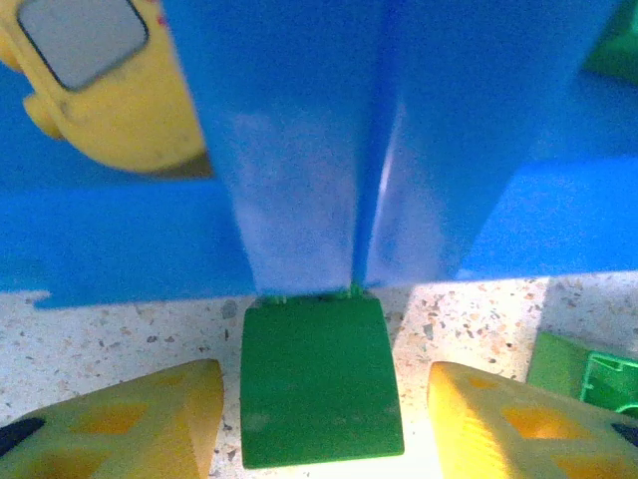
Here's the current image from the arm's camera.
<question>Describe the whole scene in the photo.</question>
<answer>A blue plastic structure fills the upper part of the view, with a yellow object with a grey panel at the upper left. Below it, a green block sits between two yellow-orange gripper fingers, and another green piece is at the right edge. The surface underneath is pale and speckled.</answer>
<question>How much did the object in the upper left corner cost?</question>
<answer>I can't tell its price from the photo.</answer>
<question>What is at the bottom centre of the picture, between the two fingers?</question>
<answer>It is a green block with a flat, roughly square face.</answer>
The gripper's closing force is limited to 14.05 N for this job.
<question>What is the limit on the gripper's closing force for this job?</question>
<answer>The closing force is limited to 14.05 N.</answer>
